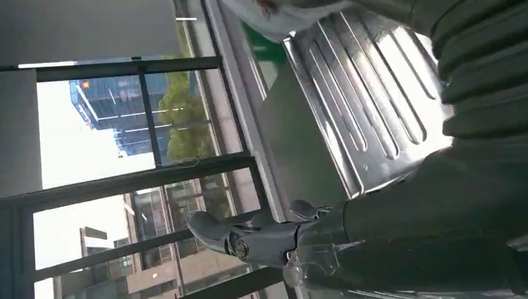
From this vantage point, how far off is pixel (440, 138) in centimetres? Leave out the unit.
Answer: 26
